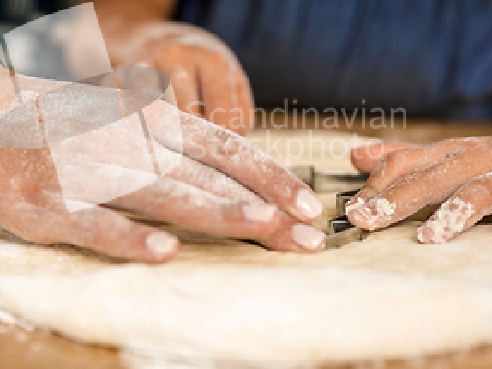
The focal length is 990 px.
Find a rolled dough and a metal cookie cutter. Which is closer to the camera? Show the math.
Rolled dough: at (283, 285), depth ≈ 40.2 cm
Metal cookie cutter: at (333, 201), depth ≈ 50.9 cm
Depths: 40.2 < 50.9
Closer: rolled dough
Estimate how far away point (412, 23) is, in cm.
68.7
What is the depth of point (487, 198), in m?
0.45
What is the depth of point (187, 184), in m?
0.43
